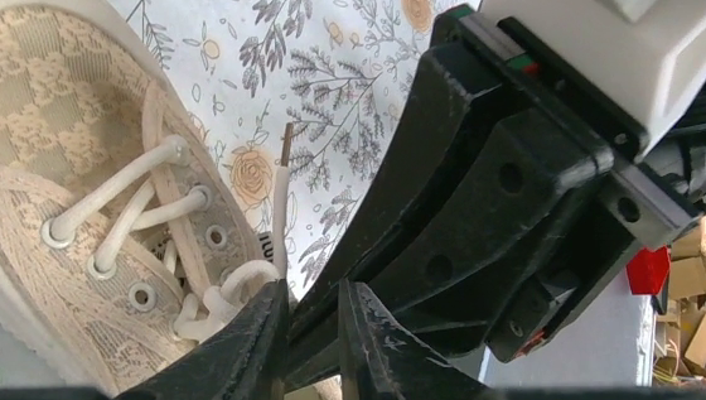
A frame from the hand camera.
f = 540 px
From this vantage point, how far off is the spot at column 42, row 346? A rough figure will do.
roughly 16cm
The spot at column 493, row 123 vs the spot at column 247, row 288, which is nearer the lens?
the spot at column 493, row 123
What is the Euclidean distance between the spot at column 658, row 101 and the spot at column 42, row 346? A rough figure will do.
roughly 18cm
